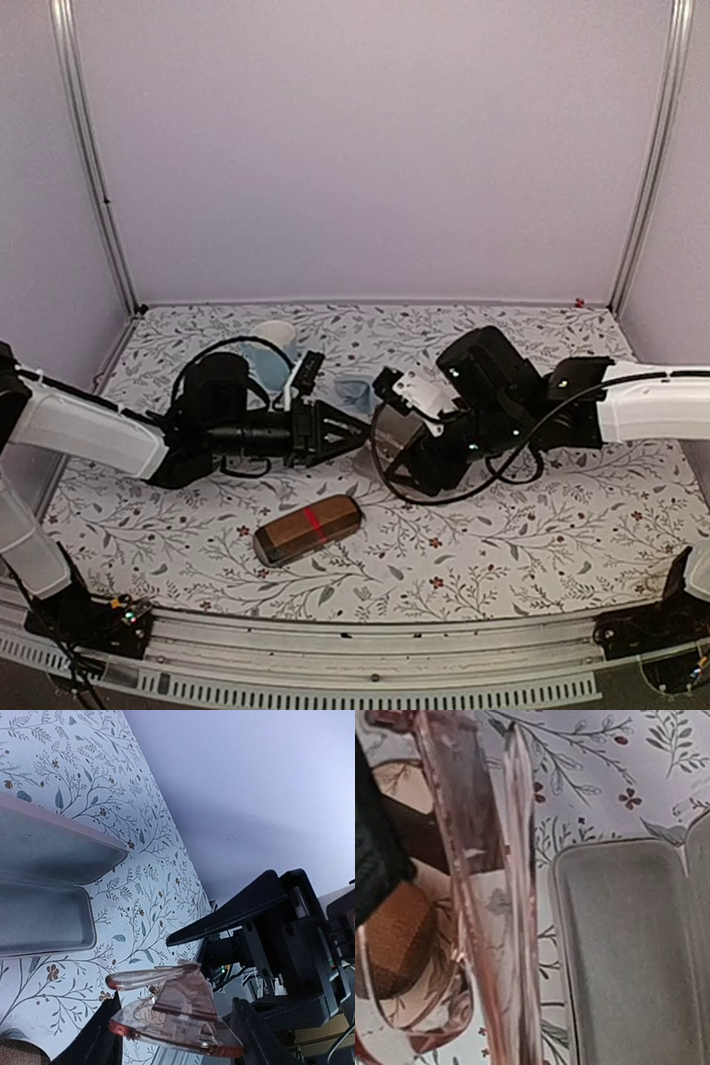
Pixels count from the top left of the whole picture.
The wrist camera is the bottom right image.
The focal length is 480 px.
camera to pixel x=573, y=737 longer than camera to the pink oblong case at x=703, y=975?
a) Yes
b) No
a) Yes
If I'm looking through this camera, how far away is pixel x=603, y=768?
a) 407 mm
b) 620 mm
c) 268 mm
c) 268 mm
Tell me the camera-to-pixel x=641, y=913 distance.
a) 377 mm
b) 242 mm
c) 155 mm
b) 242 mm
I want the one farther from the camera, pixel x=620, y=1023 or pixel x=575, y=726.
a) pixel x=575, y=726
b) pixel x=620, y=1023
a) pixel x=575, y=726
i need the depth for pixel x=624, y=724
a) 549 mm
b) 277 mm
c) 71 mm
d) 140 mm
b) 277 mm
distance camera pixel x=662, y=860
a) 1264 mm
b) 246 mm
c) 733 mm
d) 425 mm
b) 246 mm
